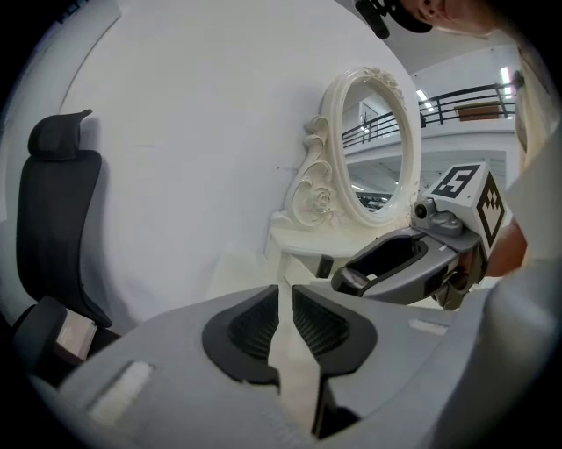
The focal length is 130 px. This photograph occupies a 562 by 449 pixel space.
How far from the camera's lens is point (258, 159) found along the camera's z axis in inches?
13.13

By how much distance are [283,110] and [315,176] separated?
8.68 inches

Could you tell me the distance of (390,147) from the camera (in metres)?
2.322

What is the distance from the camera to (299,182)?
1.088ft

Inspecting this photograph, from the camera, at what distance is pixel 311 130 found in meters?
0.334

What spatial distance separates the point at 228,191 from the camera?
33.1 cm

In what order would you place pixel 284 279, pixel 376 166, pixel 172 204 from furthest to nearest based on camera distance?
pixel 376 166 → pixel 172 204 → pixel 284 279

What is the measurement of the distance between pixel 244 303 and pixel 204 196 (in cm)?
32.8

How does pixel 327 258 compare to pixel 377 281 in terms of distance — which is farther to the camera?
pixel 327 258

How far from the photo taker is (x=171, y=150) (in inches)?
10.32

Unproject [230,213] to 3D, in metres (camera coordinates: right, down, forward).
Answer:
(-0.143, -0.022, 0.344)

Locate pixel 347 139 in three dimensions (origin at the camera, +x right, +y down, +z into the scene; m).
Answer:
(2.268, -2.911, 4.006)

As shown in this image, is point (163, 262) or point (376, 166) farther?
point (376, 166)

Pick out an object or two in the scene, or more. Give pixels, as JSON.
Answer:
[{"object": "oval mirror", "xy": [379, 149]}]

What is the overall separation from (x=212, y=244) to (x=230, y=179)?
0.614 ft

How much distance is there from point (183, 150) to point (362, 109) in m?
5.359

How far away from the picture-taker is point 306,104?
32.7cm

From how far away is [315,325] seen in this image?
0.242 ft
